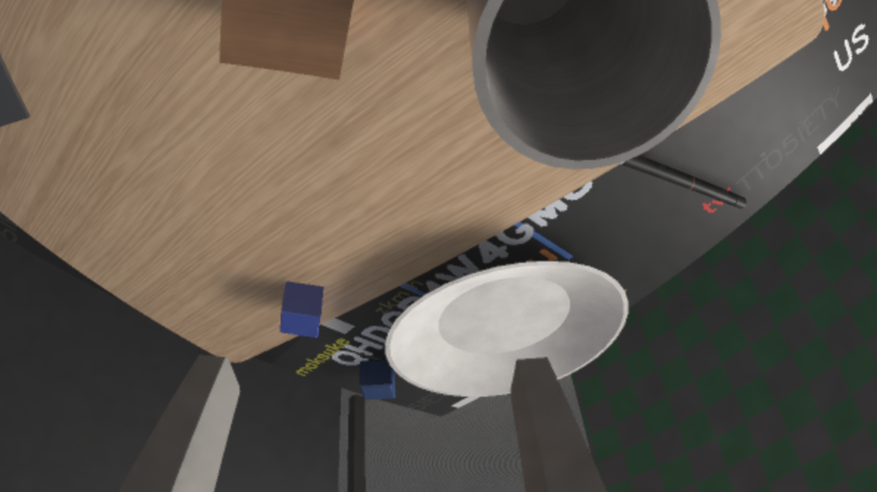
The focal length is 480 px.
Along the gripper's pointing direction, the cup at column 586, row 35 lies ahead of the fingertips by 10 cm.
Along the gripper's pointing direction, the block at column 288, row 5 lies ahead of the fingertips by 8 cm.
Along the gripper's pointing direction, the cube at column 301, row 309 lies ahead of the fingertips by 13 cm.
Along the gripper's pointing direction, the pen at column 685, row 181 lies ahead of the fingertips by 14 cm.
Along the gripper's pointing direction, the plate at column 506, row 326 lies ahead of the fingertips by 16 cm.
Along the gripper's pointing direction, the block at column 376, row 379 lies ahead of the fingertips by 15 cm.
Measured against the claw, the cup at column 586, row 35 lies right.
